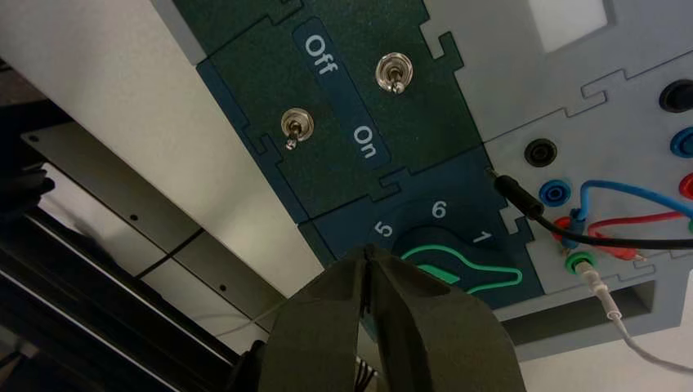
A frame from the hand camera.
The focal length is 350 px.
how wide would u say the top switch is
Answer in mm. 17
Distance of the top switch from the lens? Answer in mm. 160
